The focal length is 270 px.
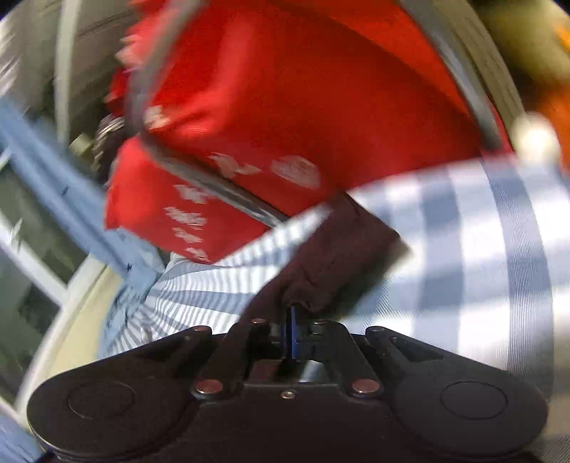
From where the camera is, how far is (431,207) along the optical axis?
13.7 cm

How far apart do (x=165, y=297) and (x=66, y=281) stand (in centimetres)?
97.4

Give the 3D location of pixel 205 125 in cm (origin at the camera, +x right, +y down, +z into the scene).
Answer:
(-6.1, -8.7, 17.5)

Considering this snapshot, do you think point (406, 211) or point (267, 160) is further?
point (267, 160)

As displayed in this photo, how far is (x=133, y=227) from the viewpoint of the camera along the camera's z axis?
39.1cm

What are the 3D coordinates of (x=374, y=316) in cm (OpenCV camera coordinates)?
(4.4, 3.7, 12.9)

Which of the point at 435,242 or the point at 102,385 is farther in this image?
the point at 435,242

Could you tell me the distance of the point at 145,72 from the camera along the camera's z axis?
14.5 cm

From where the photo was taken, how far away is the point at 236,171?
0.714ft

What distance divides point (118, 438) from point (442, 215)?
16.1 centimetres

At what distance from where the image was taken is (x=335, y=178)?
0.202m

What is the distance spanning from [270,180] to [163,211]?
0.524ft

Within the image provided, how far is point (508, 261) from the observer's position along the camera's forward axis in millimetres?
85

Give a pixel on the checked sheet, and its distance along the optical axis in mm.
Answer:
(481, 249), 100 mm

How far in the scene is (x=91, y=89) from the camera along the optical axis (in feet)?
2.550

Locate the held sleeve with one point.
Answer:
(320, 267)

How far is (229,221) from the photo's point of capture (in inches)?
11.26

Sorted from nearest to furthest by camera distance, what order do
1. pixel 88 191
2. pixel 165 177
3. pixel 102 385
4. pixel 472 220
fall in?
pixel 102 385, pixel 472 220, pixel 165 177, pixel 88 191

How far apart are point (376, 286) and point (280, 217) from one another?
0.448ft
